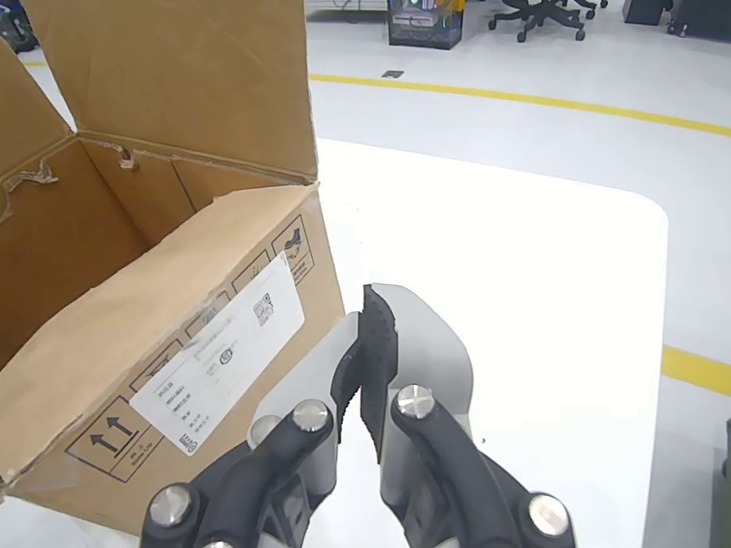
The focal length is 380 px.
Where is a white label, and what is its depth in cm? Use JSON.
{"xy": [217, 356], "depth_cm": 23.7}
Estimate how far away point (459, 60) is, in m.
2.440
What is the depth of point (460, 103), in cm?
206.9
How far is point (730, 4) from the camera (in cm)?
226.9
